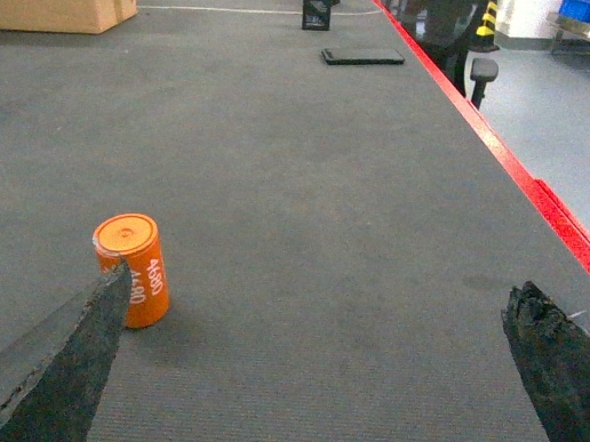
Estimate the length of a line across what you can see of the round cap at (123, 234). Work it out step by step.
True span ≈ 4.5 cm
Edges: (94, 234), (156, 234)
Span in pixels = 156 − 94 = 62 px
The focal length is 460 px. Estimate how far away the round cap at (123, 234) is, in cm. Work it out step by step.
Depth = focal length × true span ÷ span in pixels = 460 × 4.5 ÷ 62 = 33.4 cm
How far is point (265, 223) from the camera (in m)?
0.48
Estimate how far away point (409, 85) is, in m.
0.88
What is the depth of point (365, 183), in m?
0.56
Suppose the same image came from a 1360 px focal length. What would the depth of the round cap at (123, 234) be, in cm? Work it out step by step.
Depth = focal length × true span ÷ span in pixels = 1360 × 4.5 ÷ 62 = 98.7 cm
